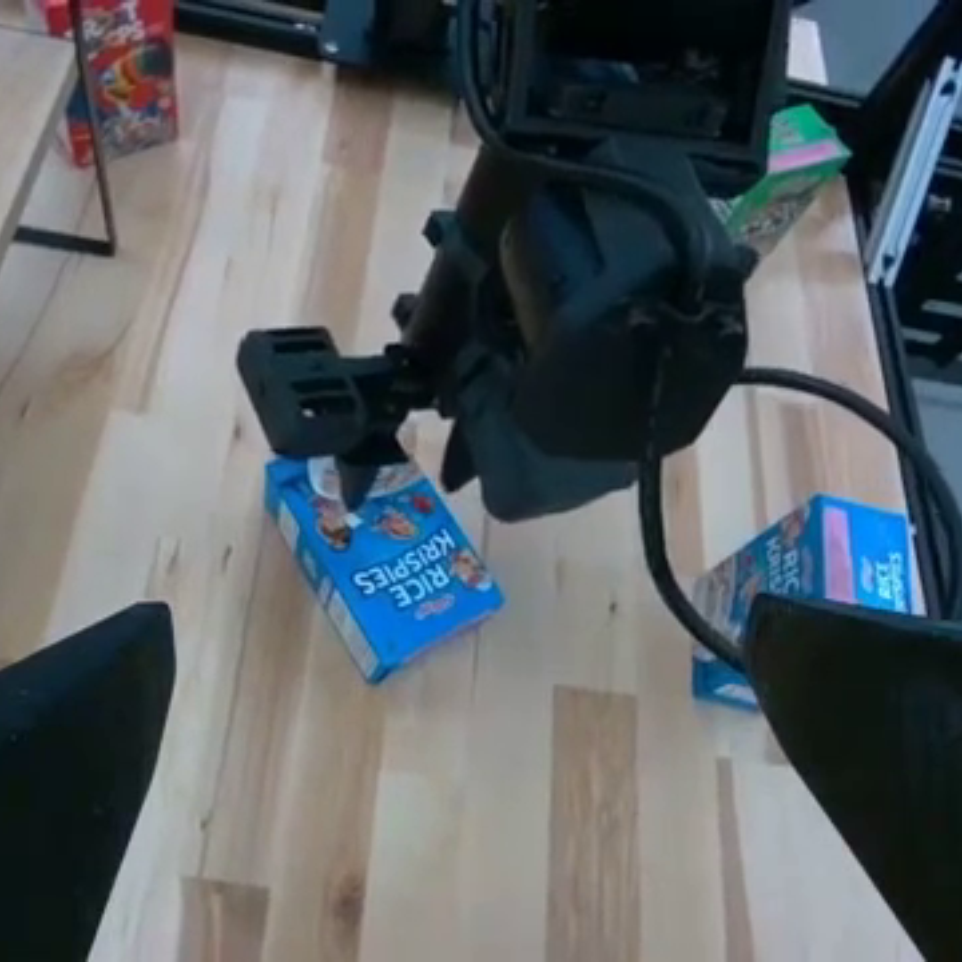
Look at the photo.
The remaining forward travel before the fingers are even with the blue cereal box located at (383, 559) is 30.1 cm.
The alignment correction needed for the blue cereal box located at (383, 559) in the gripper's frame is 1.0 cm left and 12.6 cm down.
